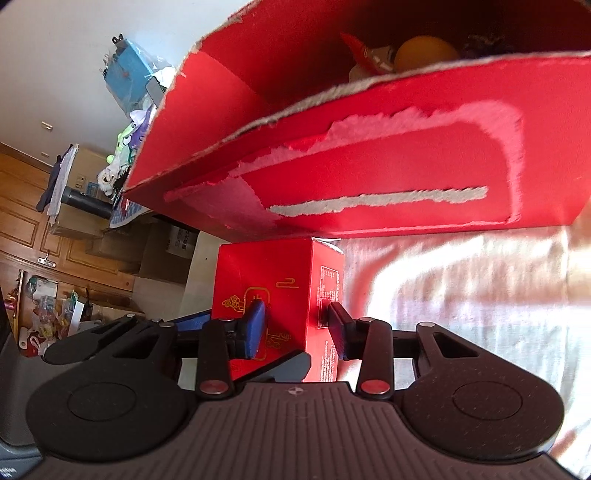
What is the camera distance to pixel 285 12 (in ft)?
0.630

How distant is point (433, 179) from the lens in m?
0.104

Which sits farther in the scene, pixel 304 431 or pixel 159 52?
pixel 159 52

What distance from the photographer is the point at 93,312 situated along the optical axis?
166.2 centimetres

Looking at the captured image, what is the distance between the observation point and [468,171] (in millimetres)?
92

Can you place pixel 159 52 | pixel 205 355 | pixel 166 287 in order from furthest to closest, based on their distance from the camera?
pixel 166 287, pixel 159 52, pixel 205 355

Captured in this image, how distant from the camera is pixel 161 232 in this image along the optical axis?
1220 millimetres

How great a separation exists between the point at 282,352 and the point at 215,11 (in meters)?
0.763

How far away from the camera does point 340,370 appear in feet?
0.549

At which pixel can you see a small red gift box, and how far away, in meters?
(277, 295), 0.144 meters

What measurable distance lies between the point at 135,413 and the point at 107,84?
3.674 ft

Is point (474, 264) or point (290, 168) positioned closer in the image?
point (290, 168)

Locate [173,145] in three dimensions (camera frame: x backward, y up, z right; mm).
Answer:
(-221, 85, -111)

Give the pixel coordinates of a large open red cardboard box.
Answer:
(368, 167)

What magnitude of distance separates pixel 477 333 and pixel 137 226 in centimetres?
128.6

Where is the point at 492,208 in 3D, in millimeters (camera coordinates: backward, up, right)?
(-116, 16, 101)

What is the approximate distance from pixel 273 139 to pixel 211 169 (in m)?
0.043

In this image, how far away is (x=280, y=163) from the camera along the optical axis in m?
0.113

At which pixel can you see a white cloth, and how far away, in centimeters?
(461,295), 14.6 centimeters

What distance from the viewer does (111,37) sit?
1.760ft
